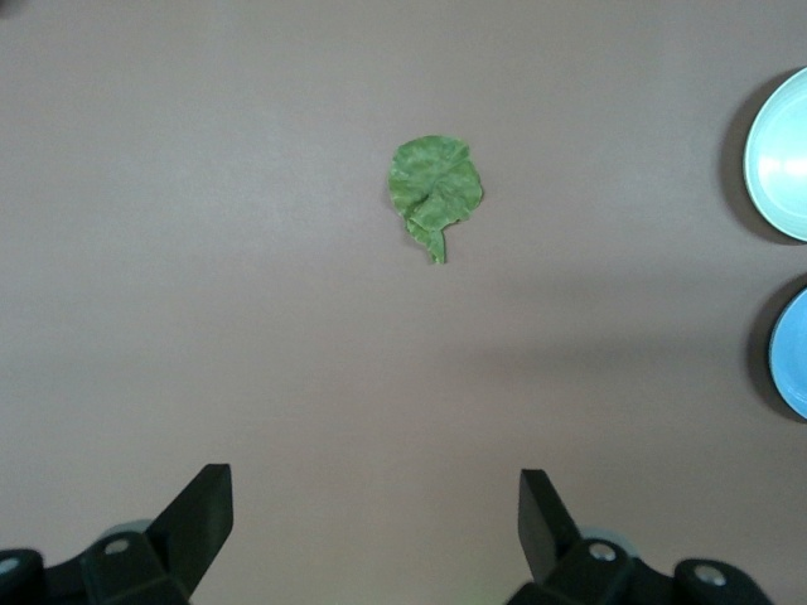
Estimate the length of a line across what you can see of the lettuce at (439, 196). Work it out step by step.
Actual span ≈ 10.3 cm
Edge pixels: (399, 212), (481, 180)
Span in the image = √((481 - 399)² + (212 - 180)²) = 88 px
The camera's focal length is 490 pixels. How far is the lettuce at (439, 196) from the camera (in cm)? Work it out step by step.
Depth = focal length × actual span / span in the image = 490 × 10.3 / 88 = 57.4 cm
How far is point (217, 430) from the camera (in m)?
0.64
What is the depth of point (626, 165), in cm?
56.9
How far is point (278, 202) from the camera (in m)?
0.59
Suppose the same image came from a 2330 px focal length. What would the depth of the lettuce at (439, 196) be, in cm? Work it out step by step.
Depth = focal length × actual span / span in the image = 2330 × 10.3 / 88 = 272.7 cm
